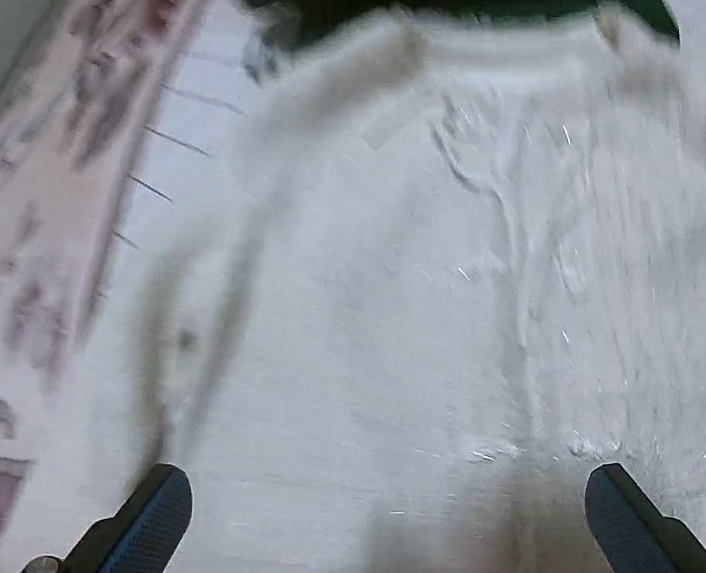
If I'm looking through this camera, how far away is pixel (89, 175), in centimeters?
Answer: about 56.1 cm
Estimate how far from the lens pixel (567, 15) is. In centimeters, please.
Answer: about 35.2 cm
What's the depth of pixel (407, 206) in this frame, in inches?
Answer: about 14.9 in
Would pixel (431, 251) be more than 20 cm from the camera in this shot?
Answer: yes
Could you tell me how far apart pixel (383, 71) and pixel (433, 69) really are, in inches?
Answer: about 1.7 in
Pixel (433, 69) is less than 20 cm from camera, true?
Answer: no
